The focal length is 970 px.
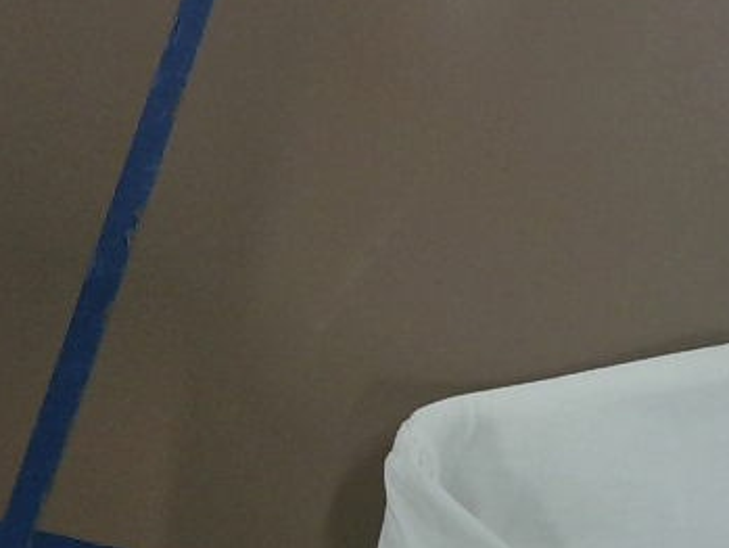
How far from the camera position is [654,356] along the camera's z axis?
30.6 centimetres

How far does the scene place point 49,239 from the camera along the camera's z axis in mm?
300

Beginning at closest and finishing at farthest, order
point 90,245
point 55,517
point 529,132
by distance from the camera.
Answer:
point 55,517 → point 90,245 → point 529,132

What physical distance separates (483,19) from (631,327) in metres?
0.116

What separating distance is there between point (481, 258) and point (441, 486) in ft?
0.242

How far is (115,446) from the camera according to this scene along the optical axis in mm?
285

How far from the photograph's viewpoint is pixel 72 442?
0.285 m

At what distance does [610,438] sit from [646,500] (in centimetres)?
2.2

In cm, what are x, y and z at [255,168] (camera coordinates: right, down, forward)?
(-3.4, -3.3, 31.1)

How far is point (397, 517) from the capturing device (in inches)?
10.95

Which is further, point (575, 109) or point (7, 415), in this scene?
point (575, 109)

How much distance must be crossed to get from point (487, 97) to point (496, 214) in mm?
41

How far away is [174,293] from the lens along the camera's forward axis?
0.298 metres

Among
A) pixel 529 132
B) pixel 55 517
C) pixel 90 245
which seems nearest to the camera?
pixel 55 517

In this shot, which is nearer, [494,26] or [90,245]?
[90,245]

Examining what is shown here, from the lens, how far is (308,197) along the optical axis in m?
0.310

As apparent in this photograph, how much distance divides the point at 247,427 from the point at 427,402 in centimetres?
5.4

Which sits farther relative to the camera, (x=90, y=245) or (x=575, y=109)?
(x=575, y=109)

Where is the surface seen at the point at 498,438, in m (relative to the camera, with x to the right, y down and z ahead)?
(0.041, 0.050, 0.293)

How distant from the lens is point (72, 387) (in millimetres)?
289

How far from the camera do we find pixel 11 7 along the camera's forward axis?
318 mm

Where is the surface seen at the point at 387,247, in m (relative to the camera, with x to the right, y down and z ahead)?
(0.007, -0.008, 0.308)

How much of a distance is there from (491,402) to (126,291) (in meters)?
0.115
